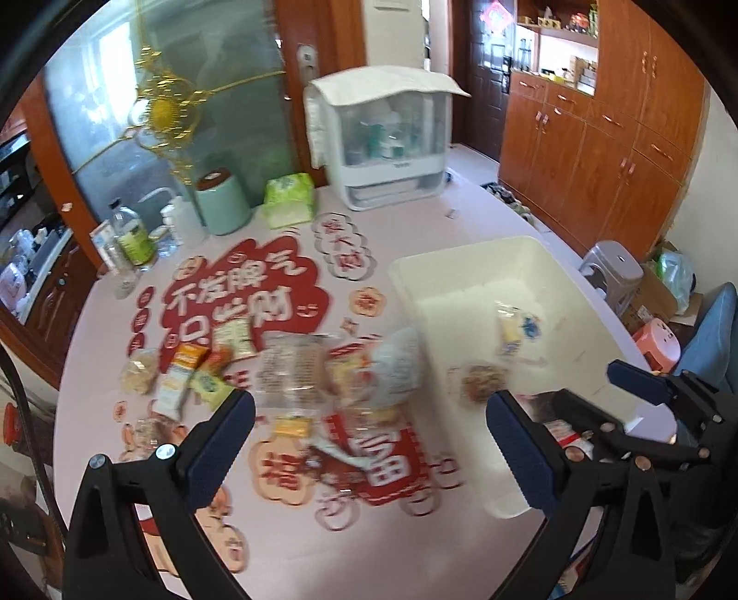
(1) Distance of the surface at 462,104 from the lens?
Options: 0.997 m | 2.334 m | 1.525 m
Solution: 2.334 m
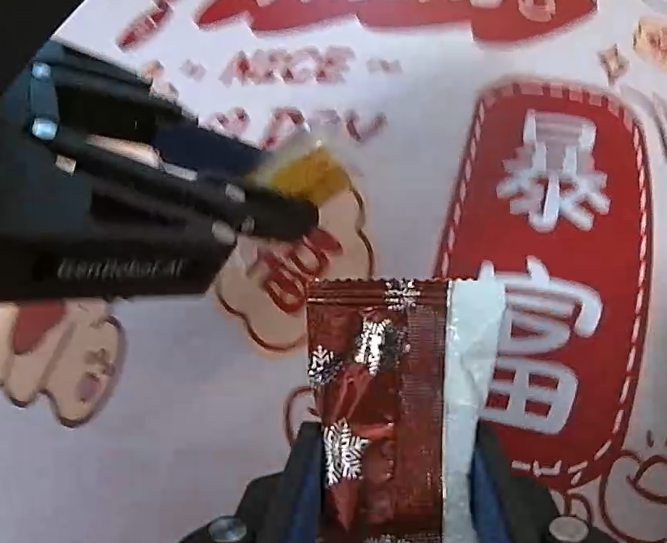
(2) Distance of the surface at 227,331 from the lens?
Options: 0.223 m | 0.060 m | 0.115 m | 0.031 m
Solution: 0.223 m
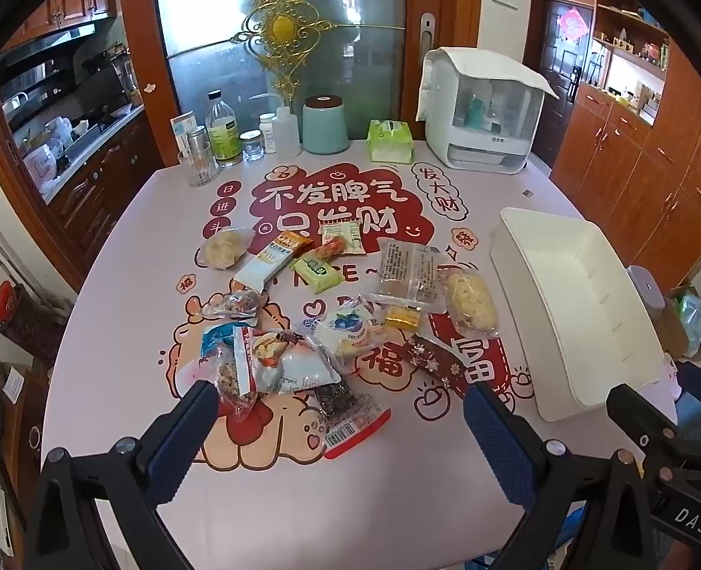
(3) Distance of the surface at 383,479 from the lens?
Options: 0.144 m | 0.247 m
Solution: 0.247 m
